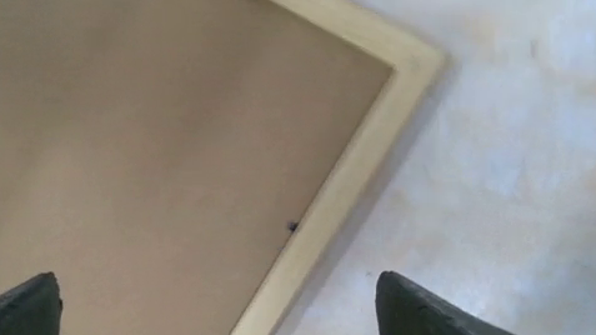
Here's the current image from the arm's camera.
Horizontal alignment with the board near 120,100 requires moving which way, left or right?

Left

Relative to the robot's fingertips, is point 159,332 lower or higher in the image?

Lower

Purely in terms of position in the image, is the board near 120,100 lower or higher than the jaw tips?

Higher

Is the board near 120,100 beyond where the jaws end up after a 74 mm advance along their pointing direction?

Yes

